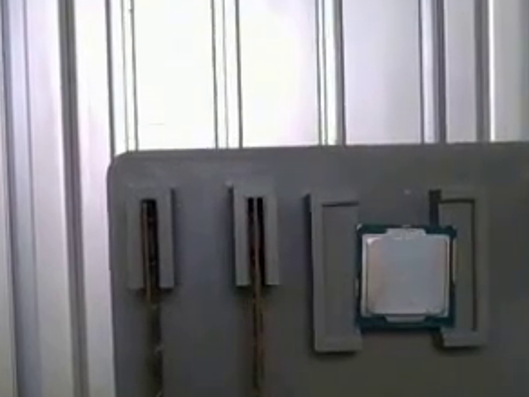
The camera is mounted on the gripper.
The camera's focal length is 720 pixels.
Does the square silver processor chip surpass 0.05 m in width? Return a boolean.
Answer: false
